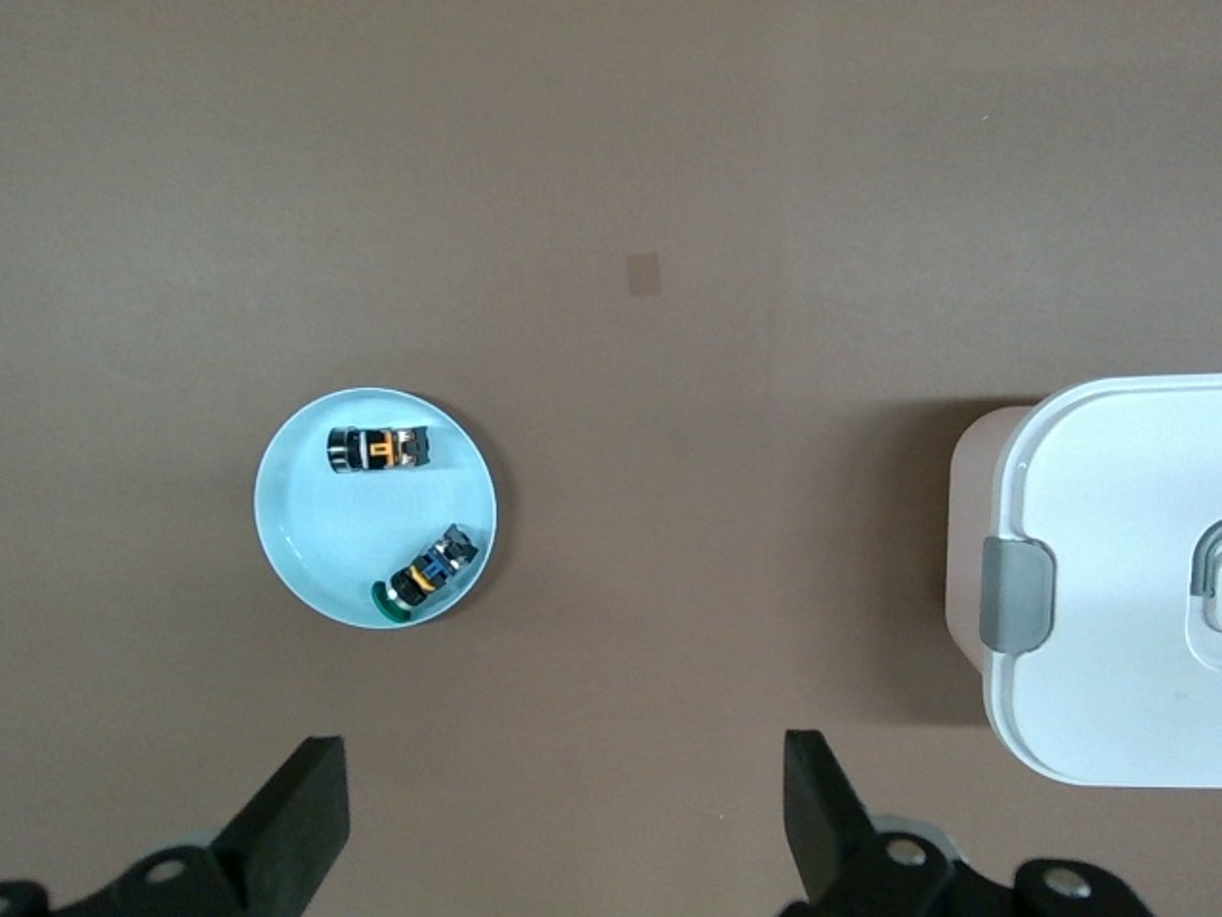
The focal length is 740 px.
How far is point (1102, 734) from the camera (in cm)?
41.6
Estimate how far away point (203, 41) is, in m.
0.534
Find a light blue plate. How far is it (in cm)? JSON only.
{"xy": [337, 533], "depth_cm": 57.9}
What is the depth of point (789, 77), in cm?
52.1
